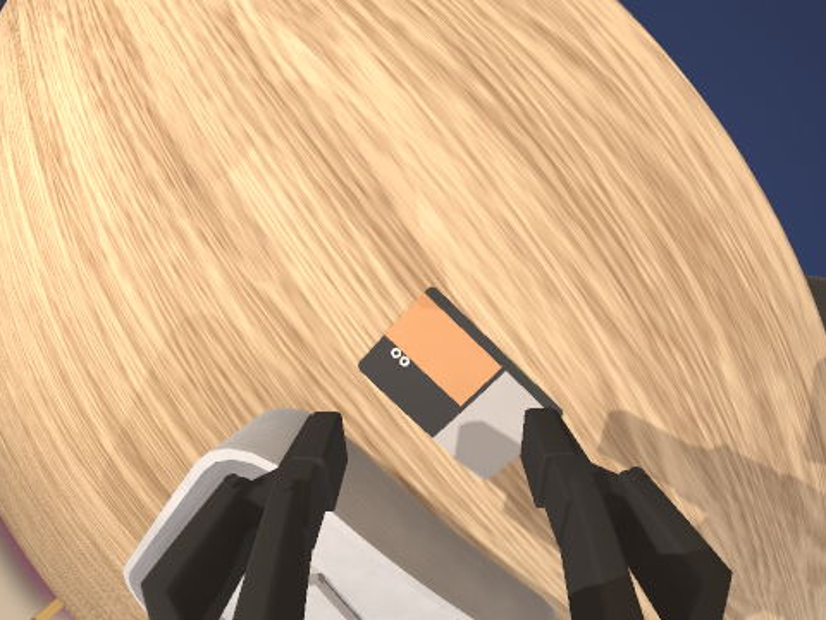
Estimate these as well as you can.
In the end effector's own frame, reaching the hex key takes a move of 64 millimetres to the left, 156 millimetres down and 35 millimetres forward.
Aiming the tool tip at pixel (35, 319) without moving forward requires 346 millimetres to the left and 3 millimetres up.
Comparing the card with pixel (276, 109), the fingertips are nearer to the card.
